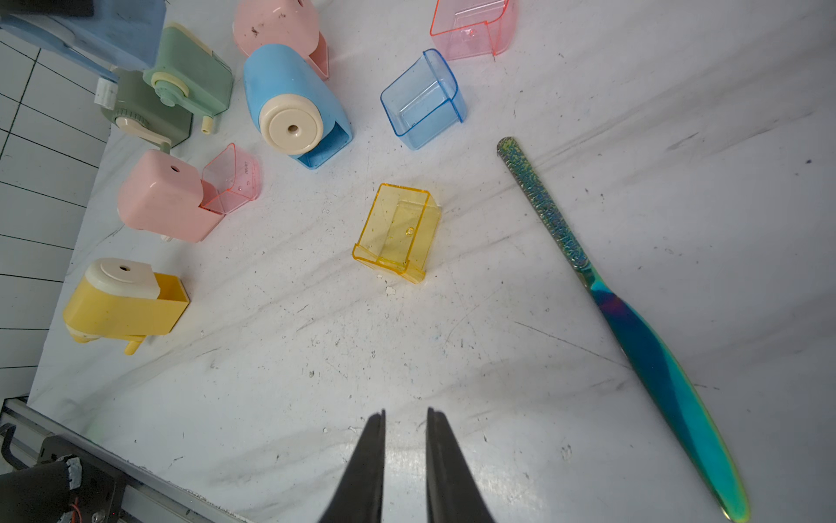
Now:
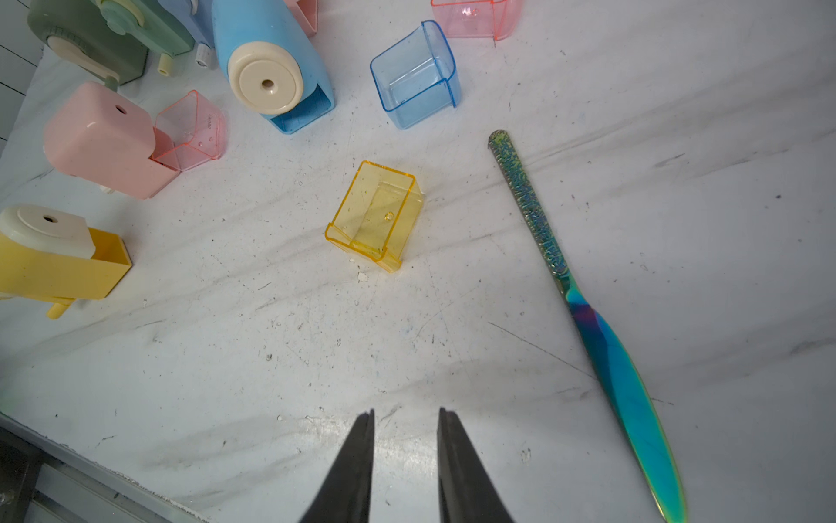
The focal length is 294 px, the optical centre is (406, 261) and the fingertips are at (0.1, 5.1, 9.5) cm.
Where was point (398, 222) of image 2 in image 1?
[417, 236]
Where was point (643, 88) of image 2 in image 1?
[646, 76]
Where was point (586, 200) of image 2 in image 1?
[601, 192]
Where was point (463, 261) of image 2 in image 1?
[484, 265]
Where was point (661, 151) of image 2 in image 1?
[674, 133]
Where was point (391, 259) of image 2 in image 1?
[415, 271]
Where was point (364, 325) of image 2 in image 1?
[395, 336]
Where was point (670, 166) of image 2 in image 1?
[684, 147]
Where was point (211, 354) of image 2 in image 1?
[261, 375]
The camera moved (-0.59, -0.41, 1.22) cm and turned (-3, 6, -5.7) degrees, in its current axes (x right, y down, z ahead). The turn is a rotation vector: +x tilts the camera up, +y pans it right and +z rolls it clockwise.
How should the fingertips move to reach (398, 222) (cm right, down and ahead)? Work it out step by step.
Match in image 1: (417, 236)
Lens distortion: small
With the camera's turn undone = (417, 236) rotated by (3, -6, 5.7) degrees = (389, 220)
Parallax in x = 389 − 398 = -9 px, too small to triangulate
Depth ≈ 19.1 cm
Right of the camera = (x − centre x) × depth / focal length = (398 − 406) × 19.1 / 294 = -0.5 cm
Down from the camera = (y − centre y) × depth / focal length = (222 − 261) × 19.1 / 294 = -2.5 cm
From the fingertips = (right, down, depth) − fingertips = (-0.5, -2.5, 19.1) − (0.1, 5.1, 9.5) = (-0.6, -7.6, 9.6) cm
Would closing now pinch that exact spot? no
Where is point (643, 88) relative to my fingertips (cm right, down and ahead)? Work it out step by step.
Match in image 1: (646, 76)
Lens distortion: small, but non-square pixels can throw off triangulation
Depth ≈ 19.1 cm
Right of the camera ≈ 15.6 cm
Down from the camera ≈ -10.5 cm
From the fingertips = (right, down, depth) − fingertips = (15.6, -10.5, 19.1) − (0.1, 5.1, 9.5) = (15.5, -15.6, 9.6) cm
Would closing now pinch that exact spot? no
